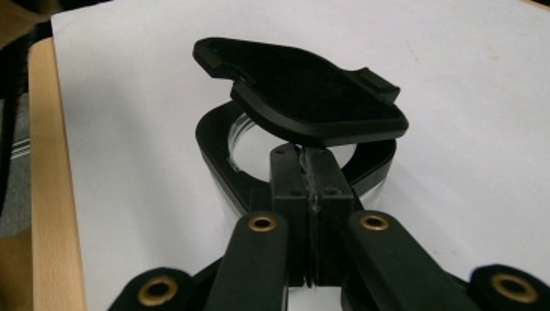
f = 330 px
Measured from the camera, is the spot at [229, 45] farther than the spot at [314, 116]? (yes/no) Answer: yes
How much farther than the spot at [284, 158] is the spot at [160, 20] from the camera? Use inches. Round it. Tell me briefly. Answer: Around 12 inches deeper.
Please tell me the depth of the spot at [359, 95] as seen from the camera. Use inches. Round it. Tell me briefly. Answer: Maybe 4 inches.
